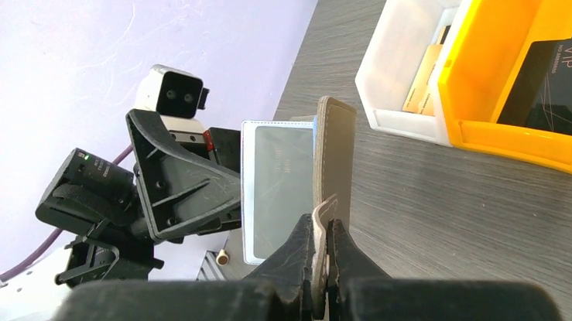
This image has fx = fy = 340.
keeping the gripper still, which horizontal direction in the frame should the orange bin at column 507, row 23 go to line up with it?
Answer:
Left.
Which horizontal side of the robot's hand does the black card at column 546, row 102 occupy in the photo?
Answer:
Right.
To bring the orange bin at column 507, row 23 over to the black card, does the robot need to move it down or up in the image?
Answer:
Down.
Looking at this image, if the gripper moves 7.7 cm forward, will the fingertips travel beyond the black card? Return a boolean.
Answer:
False
